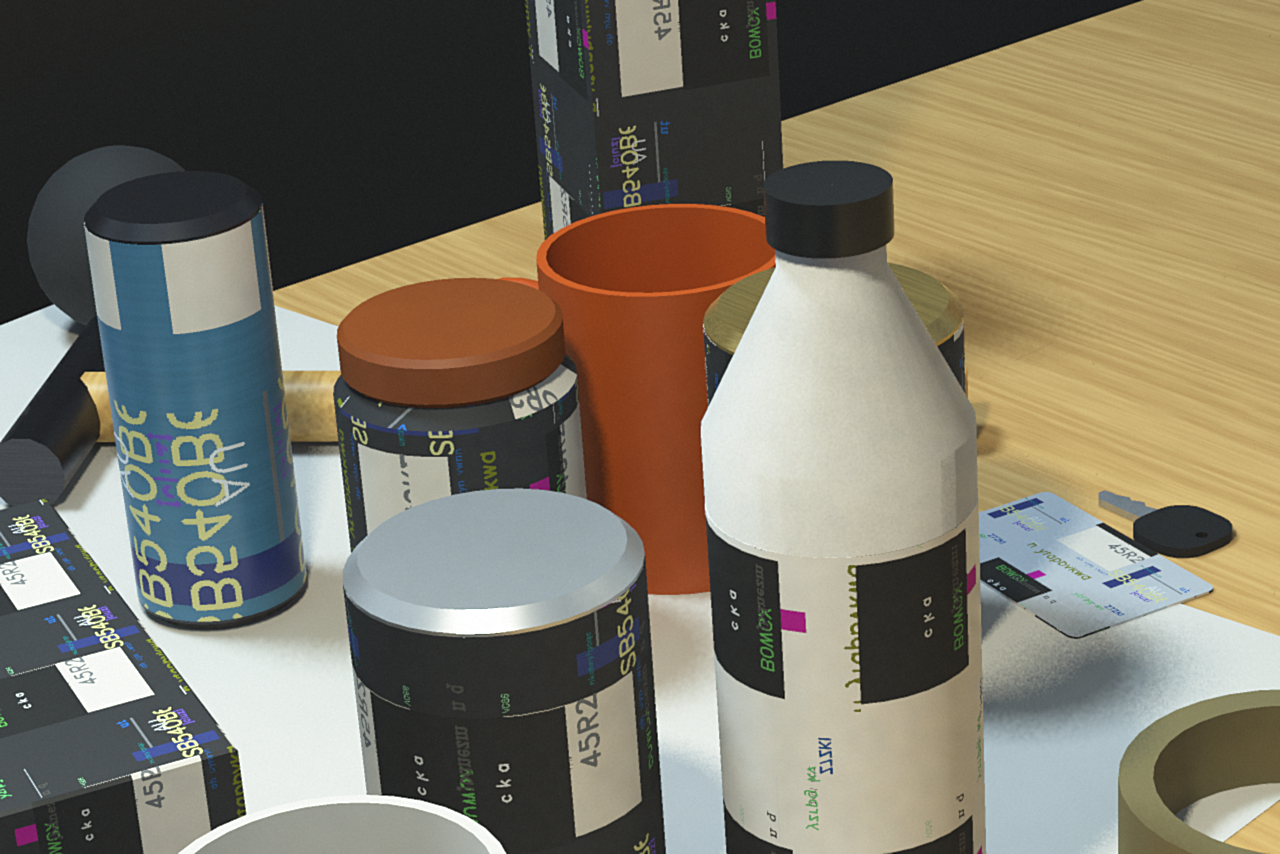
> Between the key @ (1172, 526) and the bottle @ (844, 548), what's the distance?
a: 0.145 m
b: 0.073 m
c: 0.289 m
c
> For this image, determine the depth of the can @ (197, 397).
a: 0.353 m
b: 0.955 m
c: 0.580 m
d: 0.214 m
b
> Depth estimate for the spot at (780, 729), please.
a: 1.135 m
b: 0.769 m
b
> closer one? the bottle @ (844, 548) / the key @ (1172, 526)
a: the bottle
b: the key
a
